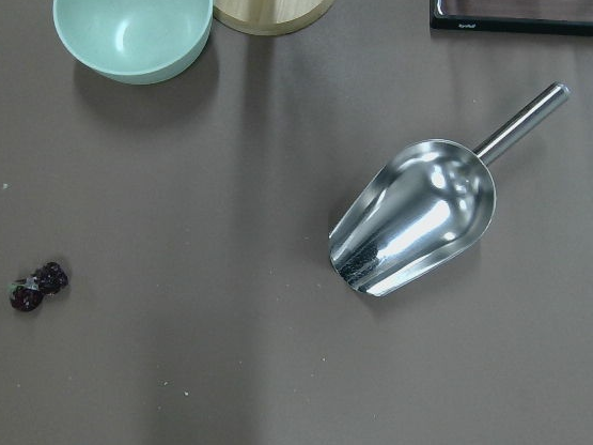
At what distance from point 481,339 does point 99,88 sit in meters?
0.414

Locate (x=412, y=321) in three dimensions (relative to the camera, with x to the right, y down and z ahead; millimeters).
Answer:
(100, 85, 422)

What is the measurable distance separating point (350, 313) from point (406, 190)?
116mm

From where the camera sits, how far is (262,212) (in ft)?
1.456

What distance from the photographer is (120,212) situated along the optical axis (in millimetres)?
446

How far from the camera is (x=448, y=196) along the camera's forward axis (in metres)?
0.419

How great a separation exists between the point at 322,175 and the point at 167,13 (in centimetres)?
21.4

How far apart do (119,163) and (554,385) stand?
1.401ft

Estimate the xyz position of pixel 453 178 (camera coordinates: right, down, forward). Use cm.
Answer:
(13.4, -3.8, 41.7)

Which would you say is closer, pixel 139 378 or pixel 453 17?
pixel 139 378

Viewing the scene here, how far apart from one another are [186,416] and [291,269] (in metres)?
0.150

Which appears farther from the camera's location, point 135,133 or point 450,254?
point 135,133

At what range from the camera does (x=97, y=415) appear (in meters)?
0.412

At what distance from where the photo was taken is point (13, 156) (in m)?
0.458

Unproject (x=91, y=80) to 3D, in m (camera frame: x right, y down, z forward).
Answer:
(-0.192, -0.133, 0.472)

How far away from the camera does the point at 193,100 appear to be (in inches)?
18.37

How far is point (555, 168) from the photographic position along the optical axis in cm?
44.7

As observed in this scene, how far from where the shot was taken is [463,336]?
0.419m

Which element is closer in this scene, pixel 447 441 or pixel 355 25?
pixel 447 441

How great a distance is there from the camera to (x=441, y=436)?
1.321ft

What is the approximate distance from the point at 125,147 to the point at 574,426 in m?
0.459
